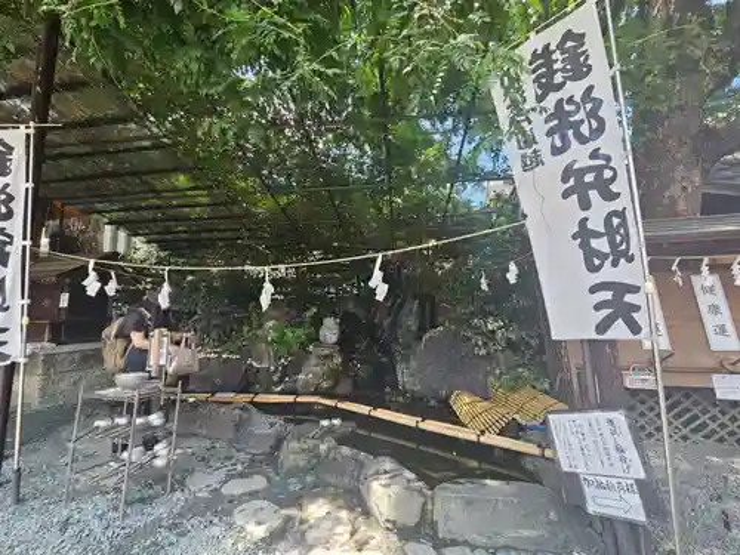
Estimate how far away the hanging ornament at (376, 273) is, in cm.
432.8
